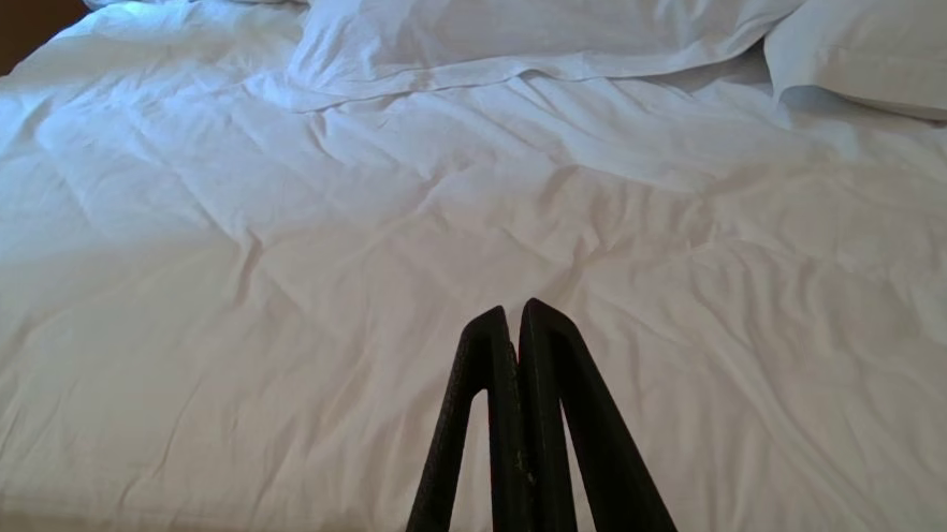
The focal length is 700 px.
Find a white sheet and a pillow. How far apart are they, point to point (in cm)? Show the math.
White sheet: at (120, 310), depth ≈ 60.3 cm
Pillow: at (431, 26), depth ≈ 90.6 cm
Gap across the image ≈ 47.3 cm
Depth gap = 90.6 - 60.3 = 30.3 cm
Total distance = √(gap across the image² + depth gap²) = √(47.3² + 30.3²) = 56.2 cm
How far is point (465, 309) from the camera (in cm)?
59.4
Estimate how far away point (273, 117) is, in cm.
87.3
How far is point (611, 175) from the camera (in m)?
0.752
